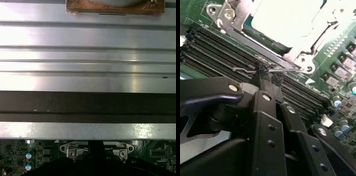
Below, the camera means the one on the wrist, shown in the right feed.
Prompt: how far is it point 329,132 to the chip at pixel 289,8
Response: Approx. 9.4 cm.

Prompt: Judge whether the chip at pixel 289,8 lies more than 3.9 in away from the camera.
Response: Yes.

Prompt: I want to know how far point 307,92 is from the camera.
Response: Approx. 21.1 cm.

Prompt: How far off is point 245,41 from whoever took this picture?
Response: Approx. 18.5 cm.

